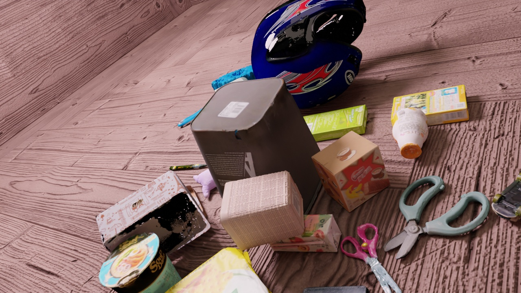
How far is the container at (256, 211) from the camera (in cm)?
60.4
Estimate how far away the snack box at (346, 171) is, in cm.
66.5
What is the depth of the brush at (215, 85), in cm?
123.5
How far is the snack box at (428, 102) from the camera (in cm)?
76.5
